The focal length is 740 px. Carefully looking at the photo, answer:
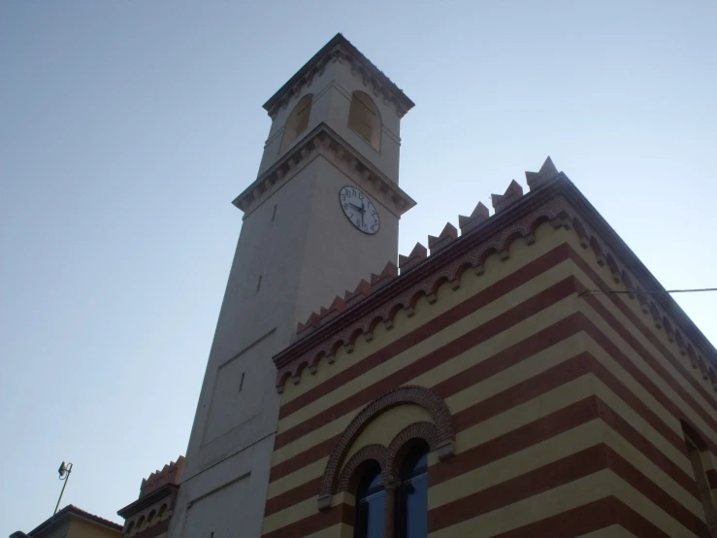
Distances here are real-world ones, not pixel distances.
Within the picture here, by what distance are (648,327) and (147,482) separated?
1230cm

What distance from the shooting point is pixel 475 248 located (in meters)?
12.8

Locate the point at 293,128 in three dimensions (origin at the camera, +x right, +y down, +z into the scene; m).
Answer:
(-2.15, -4.64, 24.59)

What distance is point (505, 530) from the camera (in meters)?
9.76

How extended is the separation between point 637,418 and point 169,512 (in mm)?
10641

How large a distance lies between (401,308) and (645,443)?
4907 mm

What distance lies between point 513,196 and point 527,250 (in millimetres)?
1116

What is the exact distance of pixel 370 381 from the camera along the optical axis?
1344cm

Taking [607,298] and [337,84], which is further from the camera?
[337,84]

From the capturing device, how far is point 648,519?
31.3 ft

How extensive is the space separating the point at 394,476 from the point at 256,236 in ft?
33.9

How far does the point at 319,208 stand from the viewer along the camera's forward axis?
19500 millimetres

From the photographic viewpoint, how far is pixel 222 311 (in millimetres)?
19734

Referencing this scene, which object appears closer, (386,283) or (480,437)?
(480,437)

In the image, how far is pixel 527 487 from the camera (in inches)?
387

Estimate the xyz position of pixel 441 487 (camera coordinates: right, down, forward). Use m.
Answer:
(1.23, 3.21, 10.95)

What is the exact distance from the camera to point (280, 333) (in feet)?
55.3

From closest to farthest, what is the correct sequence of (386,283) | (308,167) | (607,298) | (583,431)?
1. (583,431)
2. (607,298)
3. (386,283)
4. (308,167)

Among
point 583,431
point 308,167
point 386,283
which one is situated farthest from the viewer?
point 308,167

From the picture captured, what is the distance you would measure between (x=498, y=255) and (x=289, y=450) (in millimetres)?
5553

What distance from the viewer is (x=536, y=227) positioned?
39.4 ft

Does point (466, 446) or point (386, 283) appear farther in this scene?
point (386, 283)

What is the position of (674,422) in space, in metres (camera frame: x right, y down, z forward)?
(5.05, 2.45, 11.87)
